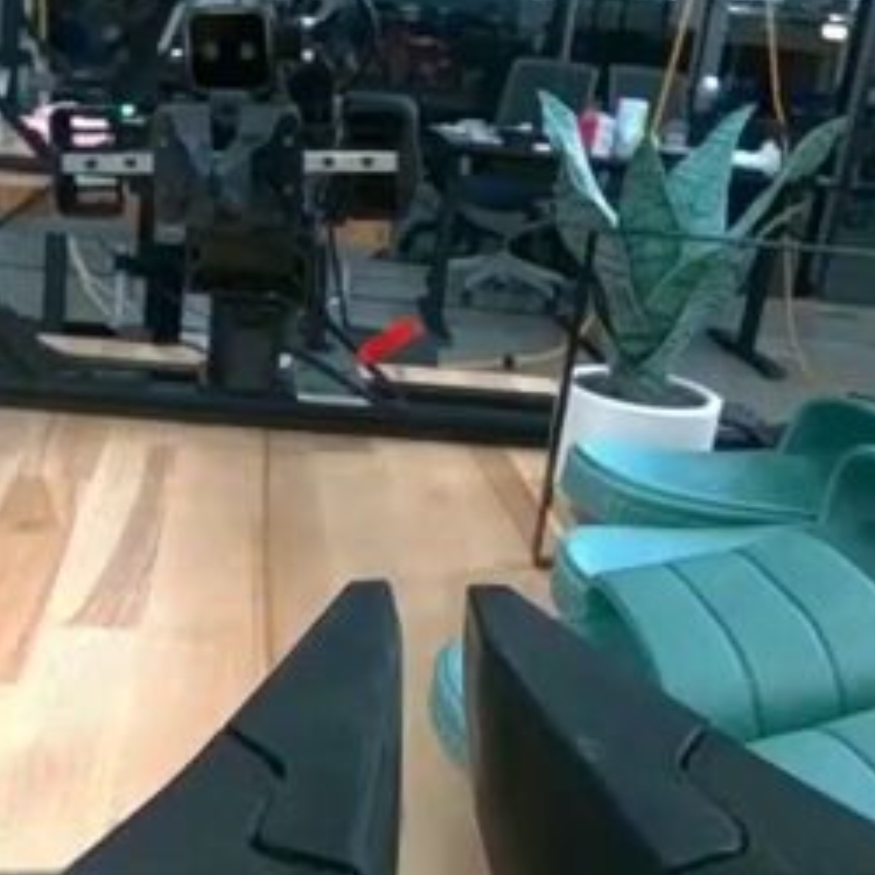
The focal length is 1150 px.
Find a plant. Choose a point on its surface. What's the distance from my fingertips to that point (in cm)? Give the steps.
Where the fingertips would meet: at (459, 625), depth ≈ 10.9 cm
Plant: at (677, 253), depth ≈ 62.8 cm
Forward = object depth - fingertip depth = 62.8 - 10.9 = 51.9 cm
Right of the fingertips ≈ 17.0 cm
Down from the fingertips ≈ -11.5 cm
Distance = √(forward² + right² + down²) = √(51.9² + 17.0² + (-11.5)²) = 55.8 cm
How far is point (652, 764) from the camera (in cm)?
7.2
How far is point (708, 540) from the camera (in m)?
0.469
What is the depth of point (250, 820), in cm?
6.3
